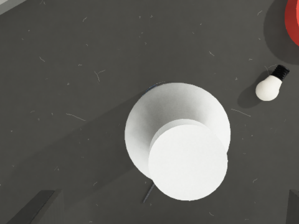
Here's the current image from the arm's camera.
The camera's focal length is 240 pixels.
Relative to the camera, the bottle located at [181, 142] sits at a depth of 9.1 cm.
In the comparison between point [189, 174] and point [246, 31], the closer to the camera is point [189, 174].
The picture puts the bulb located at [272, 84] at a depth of 21.6 cm.
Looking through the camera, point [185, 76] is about 23.4 cm away.
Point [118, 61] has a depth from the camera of 23.4 cm.
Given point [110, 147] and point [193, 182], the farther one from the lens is point [110, 147].
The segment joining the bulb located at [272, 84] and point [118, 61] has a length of 14.2 cm.
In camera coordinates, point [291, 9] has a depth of 21.2 cm.
